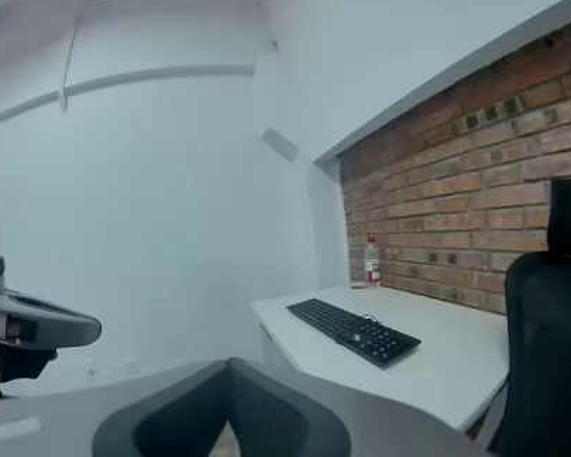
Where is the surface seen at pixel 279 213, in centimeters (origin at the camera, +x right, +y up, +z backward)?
(-3.1, 8.7, -125.7)

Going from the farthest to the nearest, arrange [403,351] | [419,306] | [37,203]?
[37,203] → [419,306] → [403,351]

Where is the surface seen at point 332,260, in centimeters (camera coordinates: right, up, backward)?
(25.9, -17.0, -119.1)

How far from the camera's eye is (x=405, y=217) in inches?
33.91

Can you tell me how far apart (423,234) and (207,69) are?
1.472 metres

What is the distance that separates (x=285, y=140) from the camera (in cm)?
118.0

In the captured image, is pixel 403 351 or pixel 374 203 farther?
pixel 374 203

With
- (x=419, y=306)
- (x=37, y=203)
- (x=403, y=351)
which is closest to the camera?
(x=403, y=351)

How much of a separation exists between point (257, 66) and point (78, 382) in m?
2.355

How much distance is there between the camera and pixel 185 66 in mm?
1089

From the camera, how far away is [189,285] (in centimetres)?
104.5

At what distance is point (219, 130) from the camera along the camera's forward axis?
3.889ft

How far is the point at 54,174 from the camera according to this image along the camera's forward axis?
0.804 meters

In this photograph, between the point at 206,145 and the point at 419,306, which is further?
the point at 206,145

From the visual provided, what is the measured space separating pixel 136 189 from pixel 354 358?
1.232 metres

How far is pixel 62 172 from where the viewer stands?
827 millimetres

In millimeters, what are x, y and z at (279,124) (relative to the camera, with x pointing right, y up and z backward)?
(-14, 574, -1161)

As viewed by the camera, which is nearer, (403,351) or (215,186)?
(403,351)

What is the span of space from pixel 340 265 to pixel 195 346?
94.7 cm

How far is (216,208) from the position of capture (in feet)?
3.727

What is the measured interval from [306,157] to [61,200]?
144.9 centimetres

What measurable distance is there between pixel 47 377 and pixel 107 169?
144.8cm

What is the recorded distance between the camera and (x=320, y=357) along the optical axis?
437 mm
